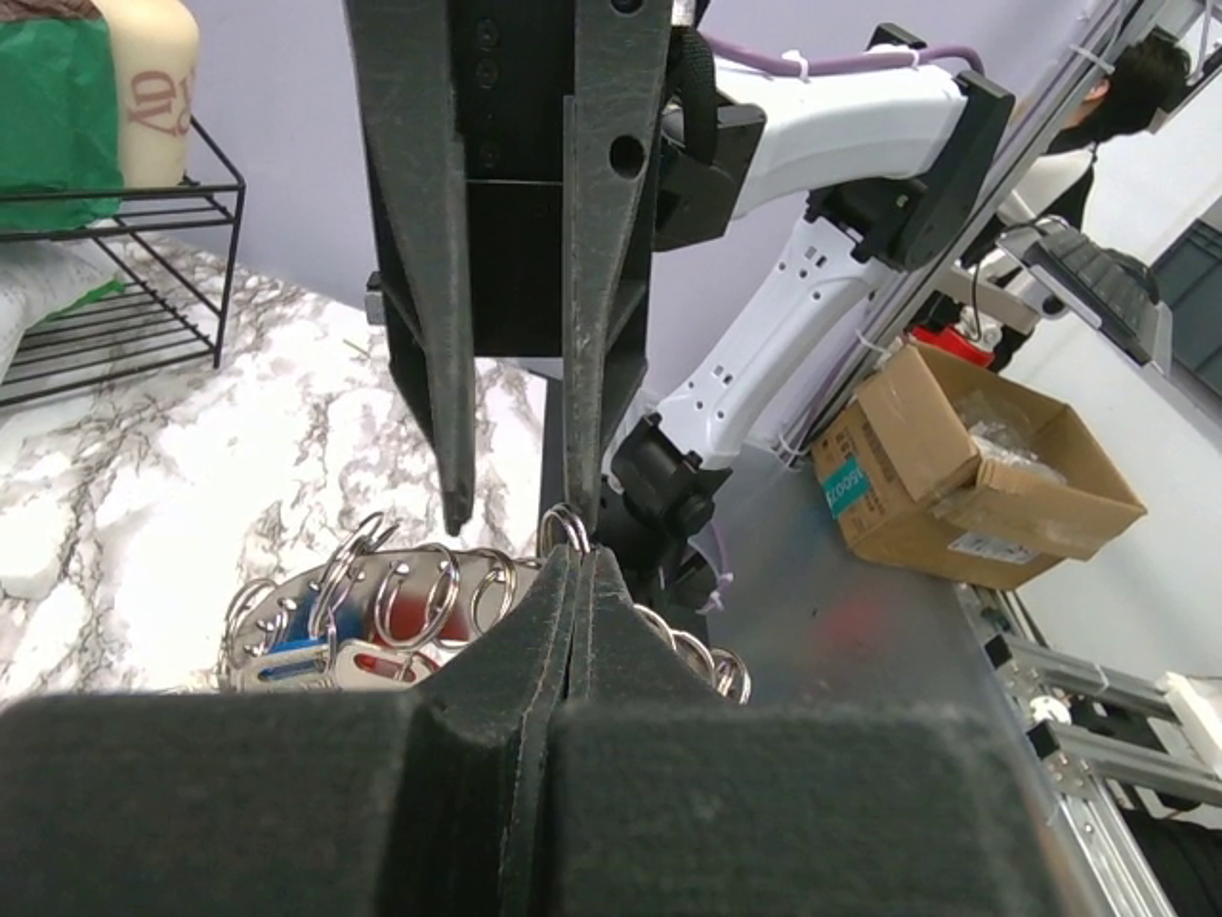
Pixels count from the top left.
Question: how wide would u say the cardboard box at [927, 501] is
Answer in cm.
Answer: 33.7 cm.

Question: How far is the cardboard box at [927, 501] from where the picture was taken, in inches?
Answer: 30.7 in.

